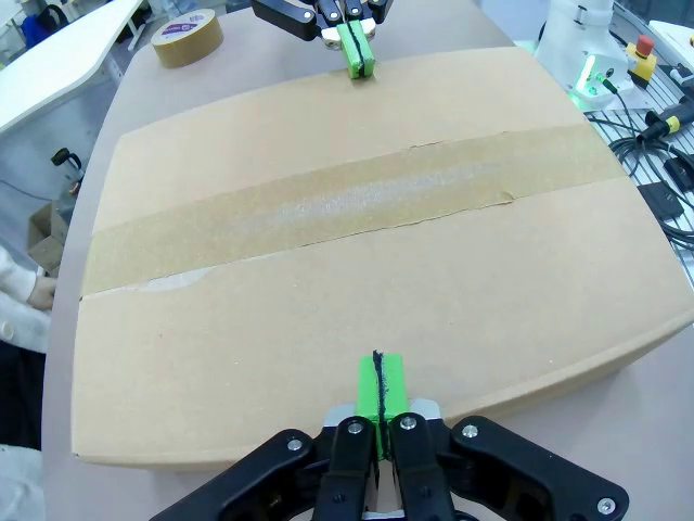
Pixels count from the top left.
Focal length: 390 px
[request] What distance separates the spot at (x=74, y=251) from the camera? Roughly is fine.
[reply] Approx. 14 inches.
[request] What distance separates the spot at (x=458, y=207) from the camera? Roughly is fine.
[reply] Approx. 8 inches.
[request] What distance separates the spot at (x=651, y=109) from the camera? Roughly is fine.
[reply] Approx. 21 inches.
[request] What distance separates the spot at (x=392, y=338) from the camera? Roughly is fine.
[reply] Approx. 7 inches.
